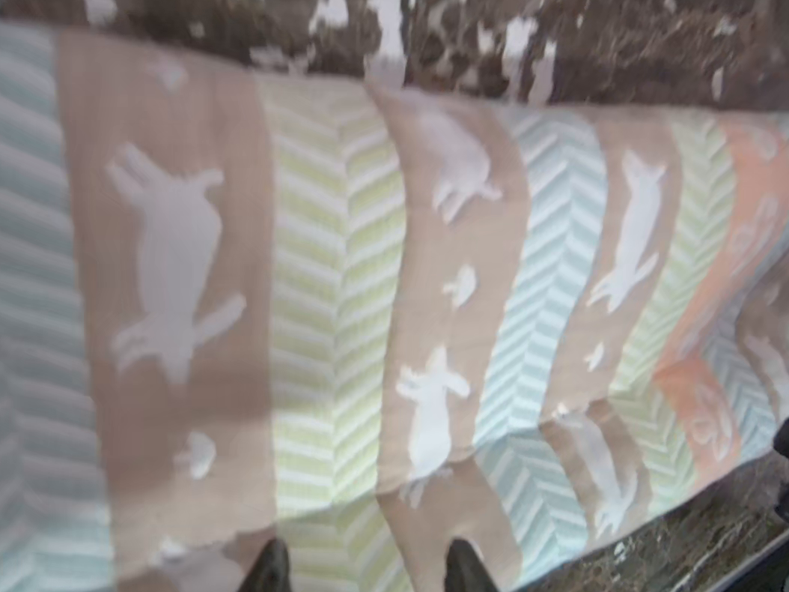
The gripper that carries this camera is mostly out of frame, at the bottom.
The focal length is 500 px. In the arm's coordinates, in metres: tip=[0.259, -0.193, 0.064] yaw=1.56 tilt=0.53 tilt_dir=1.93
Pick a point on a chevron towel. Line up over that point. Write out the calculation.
Chevron towel: at (101, 308)
Going straight down, the gripper lands at: (291, 467)
Offset right in the image ≈ -0.035 m
Offset up in the image ≈ 0.046 m
Image right, in the arm's axes = (cos(yaw), sin(yaw)) = (cos(1.56), sin(1.56)) = (0.011, 1.000)
Image up, in the arm's axes = (-sin(yaw), cos(yaw)) = (-1.000, 0.011)
Move = offset right × image right + offset up × image up = -0.035 × (0.011, 1.000) + 0.046 × (-1.000, 0.011) = (-0.046, -0.034) m
New position = tip + move = (0.259, -0.193) + (-0.046, -0.034) = (0.213, -0.227) m
Length of the move = √((-0.046)² + (-0.034)²) = 0.057 m
Lined up already (within 0.02 m)? 0.057 ≥ 0.02, so no
